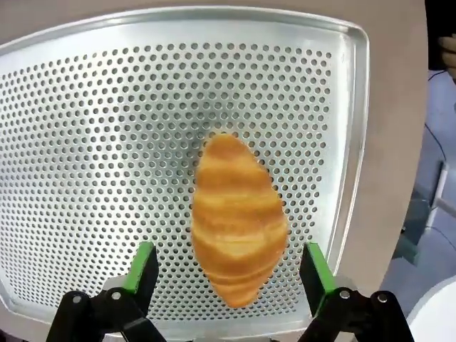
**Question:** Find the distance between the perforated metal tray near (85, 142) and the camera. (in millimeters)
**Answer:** 174 millimeters

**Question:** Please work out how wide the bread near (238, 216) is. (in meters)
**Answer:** 0.066 meters

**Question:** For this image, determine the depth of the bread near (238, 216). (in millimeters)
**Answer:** 155 millimeters

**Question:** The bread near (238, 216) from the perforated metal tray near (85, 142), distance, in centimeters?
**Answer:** 12.6 centimeters

